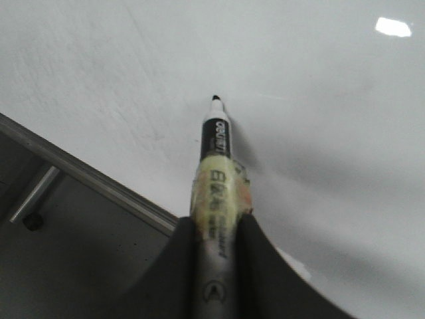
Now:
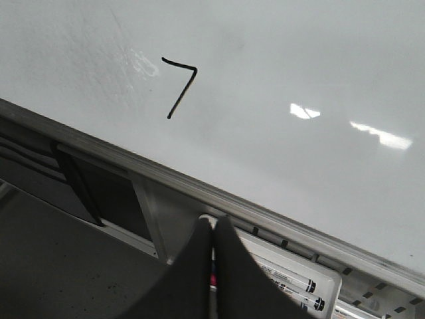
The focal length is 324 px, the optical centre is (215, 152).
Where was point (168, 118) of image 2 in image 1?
hidden
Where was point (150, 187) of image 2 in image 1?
hidden
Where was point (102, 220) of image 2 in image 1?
hidden
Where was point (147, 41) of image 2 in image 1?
[188, 64]
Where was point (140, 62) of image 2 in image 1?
[178, 96]
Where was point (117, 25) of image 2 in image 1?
[139, 34]
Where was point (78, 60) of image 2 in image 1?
[93, 84]
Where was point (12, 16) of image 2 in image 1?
[3, 14]
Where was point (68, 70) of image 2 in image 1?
[82, 96]
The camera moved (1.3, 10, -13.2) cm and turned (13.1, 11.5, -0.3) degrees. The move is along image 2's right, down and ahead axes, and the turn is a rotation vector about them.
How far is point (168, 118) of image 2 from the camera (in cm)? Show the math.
Same point in image 1: hidden, so can't triangulate
Depth ~ 32.3 cm
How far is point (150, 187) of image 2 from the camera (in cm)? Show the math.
Same point in image 1: hidden, so can't triangulate
Depth ~ 46.6 cm
